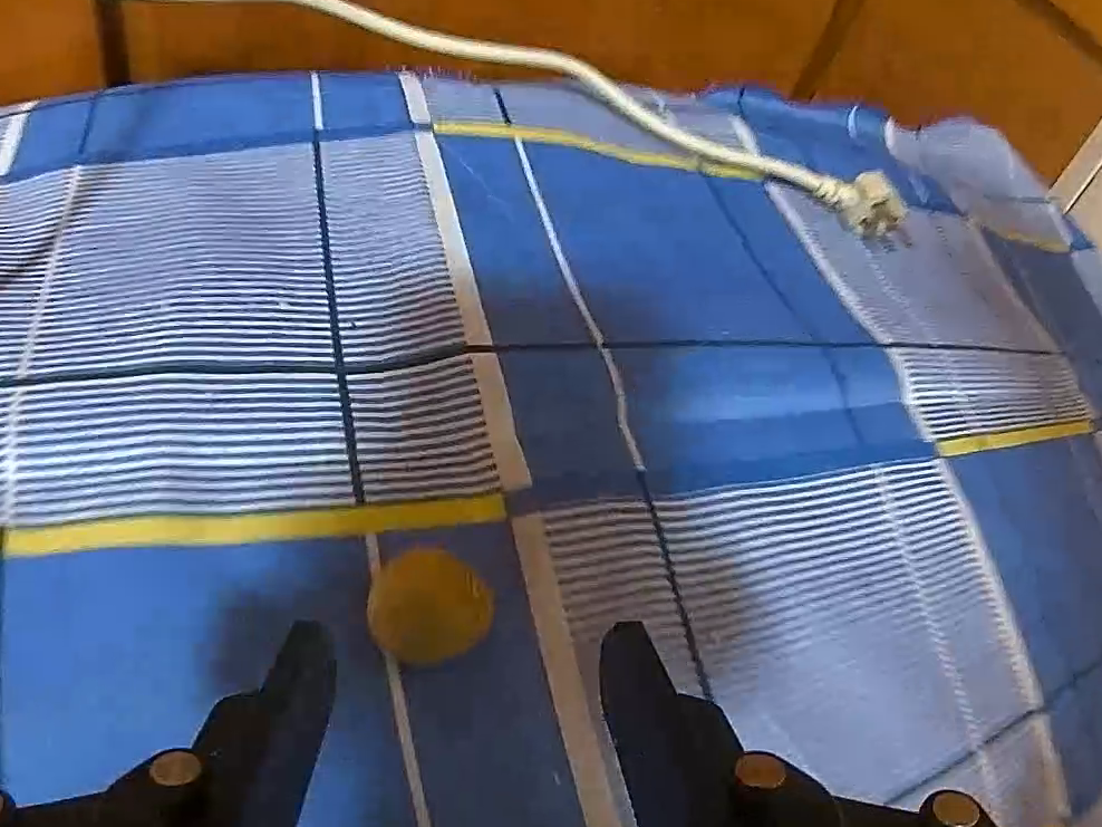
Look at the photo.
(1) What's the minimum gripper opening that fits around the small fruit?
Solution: 1.1in
